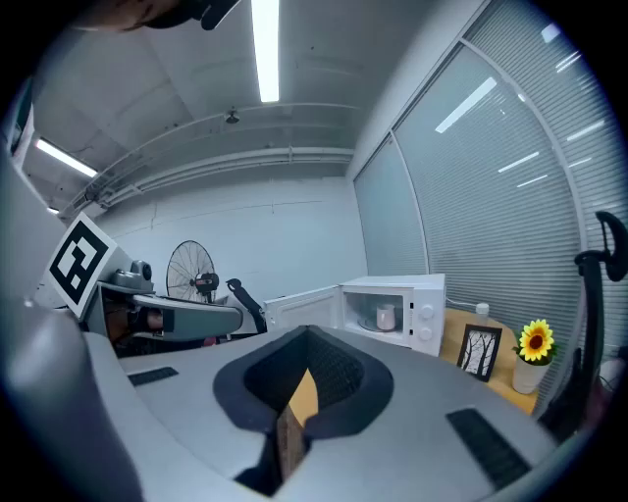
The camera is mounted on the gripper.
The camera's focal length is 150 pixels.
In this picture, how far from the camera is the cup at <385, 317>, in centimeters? 54.6 centimeters
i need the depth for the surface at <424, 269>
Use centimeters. 112.8 centimeters
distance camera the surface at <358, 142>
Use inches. 74.6 inches
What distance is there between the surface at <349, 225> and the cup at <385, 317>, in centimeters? 200.3 centimeters
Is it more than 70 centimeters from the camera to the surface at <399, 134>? Yes
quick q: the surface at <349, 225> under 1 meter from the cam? No
